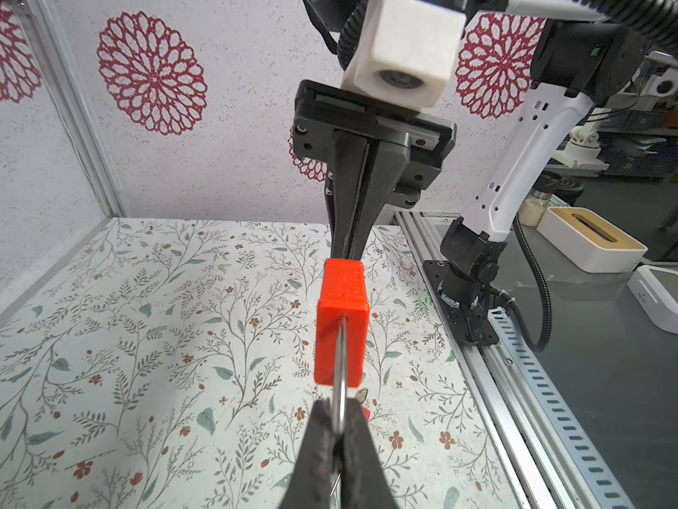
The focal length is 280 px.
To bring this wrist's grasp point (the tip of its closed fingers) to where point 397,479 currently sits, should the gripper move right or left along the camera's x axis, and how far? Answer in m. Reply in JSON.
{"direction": "right", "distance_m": 0.067}

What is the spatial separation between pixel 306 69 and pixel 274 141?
161 mm

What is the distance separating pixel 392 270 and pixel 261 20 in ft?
1.729

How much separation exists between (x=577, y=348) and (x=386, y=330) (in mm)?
322

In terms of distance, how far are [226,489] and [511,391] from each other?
1.261ft

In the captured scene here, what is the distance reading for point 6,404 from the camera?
348 millimetres

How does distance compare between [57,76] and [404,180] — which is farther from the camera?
[57,76]

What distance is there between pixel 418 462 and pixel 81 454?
38.2 centimetres

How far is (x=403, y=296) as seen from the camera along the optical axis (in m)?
0.545

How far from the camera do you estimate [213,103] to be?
24.44 inches

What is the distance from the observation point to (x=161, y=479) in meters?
0.304

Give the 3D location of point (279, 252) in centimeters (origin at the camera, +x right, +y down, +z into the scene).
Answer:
(-13.2, -0.4, 62.0)

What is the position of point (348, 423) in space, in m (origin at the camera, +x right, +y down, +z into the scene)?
(0.003, 0.044, 0.079)

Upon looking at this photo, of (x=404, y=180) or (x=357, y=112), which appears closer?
(x=357, y=112)

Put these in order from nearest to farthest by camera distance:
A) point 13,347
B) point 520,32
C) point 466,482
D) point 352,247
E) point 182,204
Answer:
point 352,247
point 466,482
point 13,347
point 520,32
point 182,204

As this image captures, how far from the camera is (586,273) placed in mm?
643

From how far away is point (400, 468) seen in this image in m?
0.330

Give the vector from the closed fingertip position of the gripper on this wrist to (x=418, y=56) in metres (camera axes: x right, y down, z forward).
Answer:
(0.029, -0.113, 0.003)

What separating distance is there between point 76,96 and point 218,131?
0.276 metres

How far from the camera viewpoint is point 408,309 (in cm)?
52.1

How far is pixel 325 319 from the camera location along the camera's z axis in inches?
4.41

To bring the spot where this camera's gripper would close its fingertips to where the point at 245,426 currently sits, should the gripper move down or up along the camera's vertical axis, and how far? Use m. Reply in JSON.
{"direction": "down", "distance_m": 0.148}

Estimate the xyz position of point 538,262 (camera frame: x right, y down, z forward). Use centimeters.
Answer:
(45.6, 1.8, 65.7)

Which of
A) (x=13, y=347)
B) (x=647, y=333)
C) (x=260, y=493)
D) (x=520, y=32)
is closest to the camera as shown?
(x=260, y=493)

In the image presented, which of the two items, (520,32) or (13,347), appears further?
(520,32)

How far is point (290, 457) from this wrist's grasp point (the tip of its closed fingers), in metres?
0.294

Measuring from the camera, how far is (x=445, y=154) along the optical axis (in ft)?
0.610
